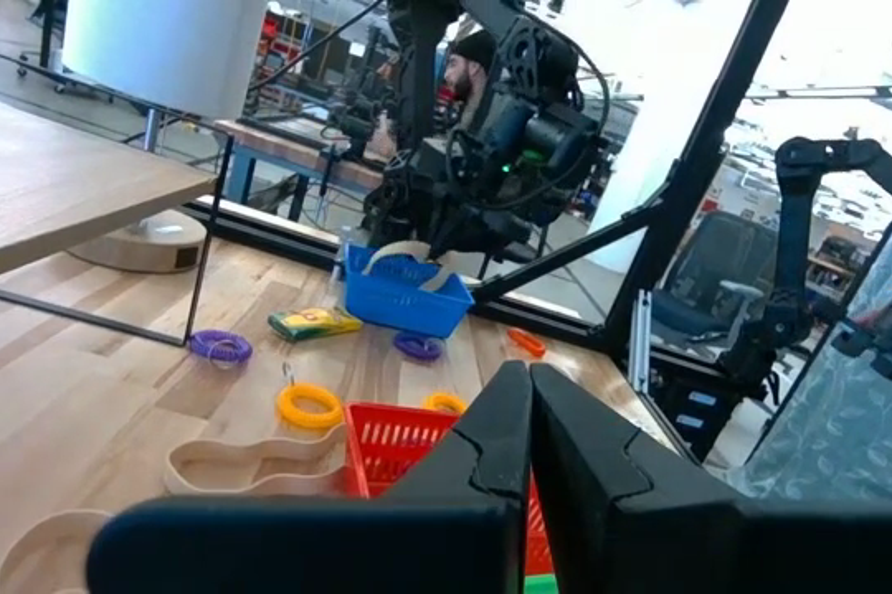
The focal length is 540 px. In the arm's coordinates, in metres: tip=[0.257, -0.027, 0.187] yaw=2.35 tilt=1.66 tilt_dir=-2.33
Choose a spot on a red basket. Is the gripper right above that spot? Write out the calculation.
Red basket: at (393, 431)
Going straight down, the gripper lands: below the picture
Error right in the picture ≈ -0.016 m
Error up in the picture ≈ 0.230 m
Picture right, in the arm's axes = (cos(yaw), sin(yaw)) = (cos(2.35), sin(2.35)) = (-0.703, 0.711)
Picture up, in the arm's axes = (-sin(yaw), cos(yaw)) = (-0.711, -0.703)
Move = error right × picture right + error up × picture up = -0.016 × (-0.703, 0.711) + 0.230 × (-0.711, -0.703) = (-0.152, -0.173) m
Target = tip + move = (0.257, -0.027) + (-0.152, -0.173) = (0.105, -0.200) m
Length of the move = √((-0.152)² + (-0.173)²) = 0.230 m
Lined up (within 0.02 m)? 0.230 ≥ 0.02, so no
